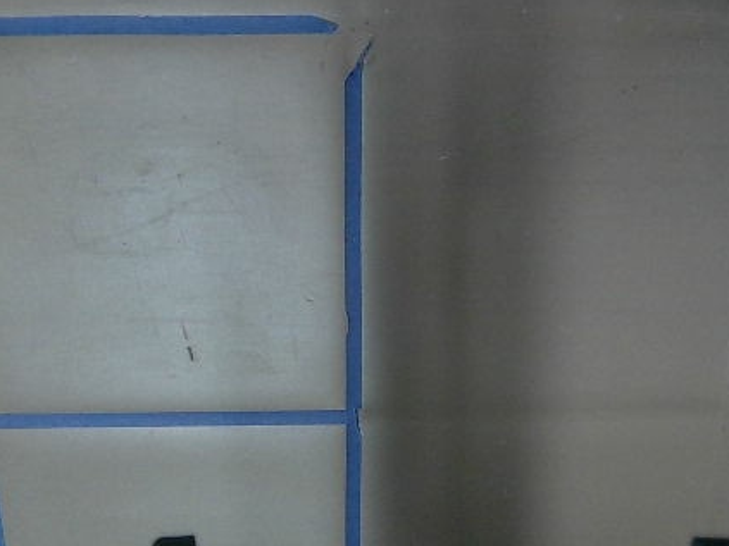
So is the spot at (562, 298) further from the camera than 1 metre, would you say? no
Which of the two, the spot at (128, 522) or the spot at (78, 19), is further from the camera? spot at (128, 522)
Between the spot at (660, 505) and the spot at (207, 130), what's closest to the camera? spot at (207, 130)
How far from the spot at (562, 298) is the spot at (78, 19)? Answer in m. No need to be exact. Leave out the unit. 0.32
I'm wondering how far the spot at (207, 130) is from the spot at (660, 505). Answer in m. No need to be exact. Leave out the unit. 0.39
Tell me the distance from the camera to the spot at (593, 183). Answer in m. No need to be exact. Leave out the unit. 0.48
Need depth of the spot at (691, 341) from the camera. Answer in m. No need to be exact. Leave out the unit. 0.51
